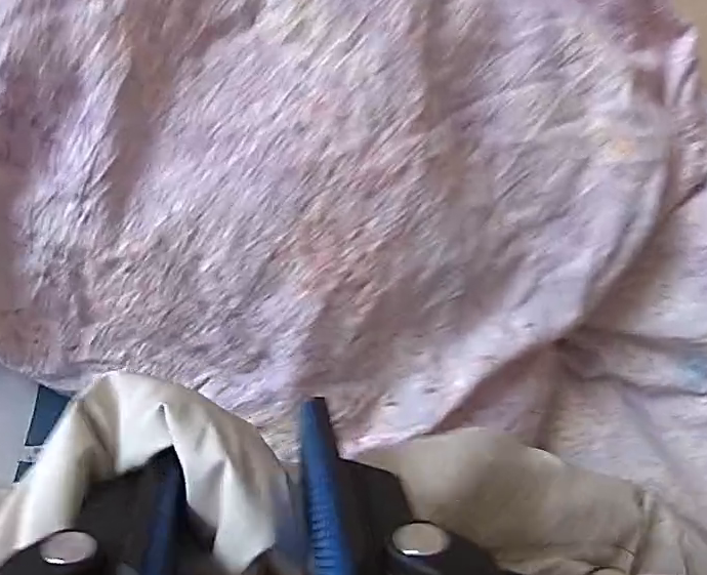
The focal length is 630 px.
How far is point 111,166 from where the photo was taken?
0.200 meters

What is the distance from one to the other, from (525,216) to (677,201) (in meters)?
0.152

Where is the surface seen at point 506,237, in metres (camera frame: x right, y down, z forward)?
(0.071, -0.023, 0.287)

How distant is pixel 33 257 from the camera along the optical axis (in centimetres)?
20.0

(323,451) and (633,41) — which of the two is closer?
(323,451)

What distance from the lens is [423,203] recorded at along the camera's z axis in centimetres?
25.0

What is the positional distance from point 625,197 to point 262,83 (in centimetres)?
19.6

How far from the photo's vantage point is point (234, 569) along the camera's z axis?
0.095m

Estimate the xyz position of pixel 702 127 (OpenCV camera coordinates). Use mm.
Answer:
(227, -97, 350)

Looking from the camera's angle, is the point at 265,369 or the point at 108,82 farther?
the point at 265,369

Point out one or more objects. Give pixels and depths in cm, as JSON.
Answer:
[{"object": "crumpled lilac duvet", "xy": [199, 60], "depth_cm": 21.1}]

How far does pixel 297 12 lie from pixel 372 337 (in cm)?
13.2

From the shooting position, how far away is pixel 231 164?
0.217 meters

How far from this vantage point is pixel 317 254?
233 millimetres

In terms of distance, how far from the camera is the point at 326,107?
22.7 cm

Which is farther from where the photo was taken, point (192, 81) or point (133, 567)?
point (192, 81)

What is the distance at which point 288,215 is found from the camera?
22.5 centimetres

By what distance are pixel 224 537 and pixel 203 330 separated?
14.1 cm
